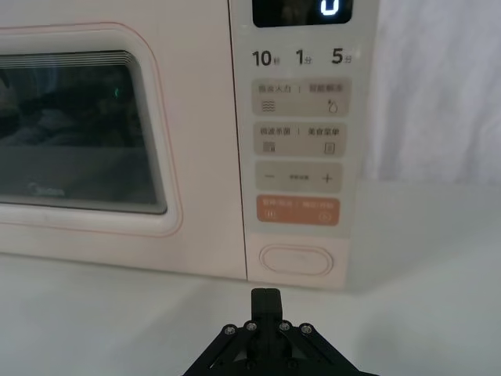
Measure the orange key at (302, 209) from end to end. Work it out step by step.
Real span: about 5.8 cm
Edge pixels: (257, 207), (339, 212)
Span in the image = sqrt((339 - 257)^2 + (212 - 207)^2) = 82 px
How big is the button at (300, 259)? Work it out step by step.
Real span: about 5.7 cm
Edge pixels: (259, 257), (332, 262)
Span in the image = sqrt((332 - 259)^2 + (262 - 257)^2) = 73 px
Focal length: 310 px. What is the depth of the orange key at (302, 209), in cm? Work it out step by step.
Depth = focal length * real span / span in the image = 310 * 5.8 / 82 = 21.9 cm
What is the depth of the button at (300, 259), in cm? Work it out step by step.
Depth = focal length * real span / span in the image = 310 * 5.7 / 73 = 24.2 cm
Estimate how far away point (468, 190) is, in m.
0.404
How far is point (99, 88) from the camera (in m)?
0.211
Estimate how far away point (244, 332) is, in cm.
13.8
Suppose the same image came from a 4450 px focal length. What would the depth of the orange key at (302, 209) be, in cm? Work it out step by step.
Depth = focal length * real span / span in the image = 4450 * 5.8 / 82 = 314.8 cm
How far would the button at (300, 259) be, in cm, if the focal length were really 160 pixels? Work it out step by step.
Depth = focal length * real span / span in the image = 160 * 5.7 / 73 = 12.5 cm
